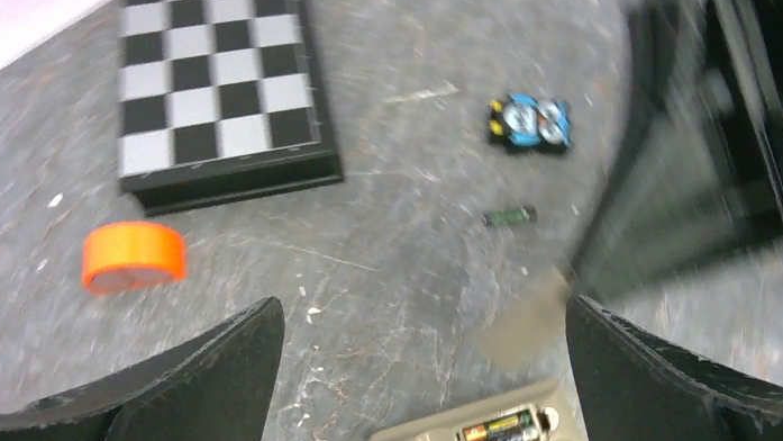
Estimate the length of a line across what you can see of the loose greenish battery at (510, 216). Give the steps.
Physical size ≈ 4.2 cm
Endpoints: (484, 222), (536, 212)
Size in the image = √((536 - 484)² + (222 - 212)²) = 53 px
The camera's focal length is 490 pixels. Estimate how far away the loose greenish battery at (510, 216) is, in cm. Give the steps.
Depth = focal length · physical size / size in the image = 490 · 4.2 / 53 = 38.8 cm
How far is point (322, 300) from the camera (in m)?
0.352
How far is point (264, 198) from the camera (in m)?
0.385
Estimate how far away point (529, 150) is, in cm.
41.8
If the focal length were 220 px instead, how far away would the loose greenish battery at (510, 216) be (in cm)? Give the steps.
Depth = focal length · physical size / size in the image = 220 · 4.2 / 53 = 17.4 cm
